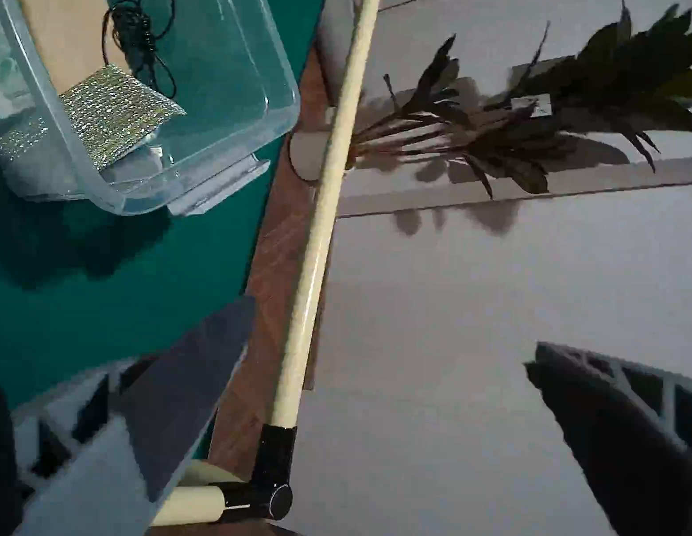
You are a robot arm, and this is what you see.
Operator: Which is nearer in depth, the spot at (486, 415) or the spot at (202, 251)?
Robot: spot at (202, 251)
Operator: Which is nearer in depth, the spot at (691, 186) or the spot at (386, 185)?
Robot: spot at (691, 186)
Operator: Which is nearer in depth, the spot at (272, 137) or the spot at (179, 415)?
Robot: spot at (179, 415)
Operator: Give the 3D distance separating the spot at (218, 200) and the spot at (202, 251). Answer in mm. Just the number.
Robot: 195
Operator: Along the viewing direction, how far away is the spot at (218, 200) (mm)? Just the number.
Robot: 302
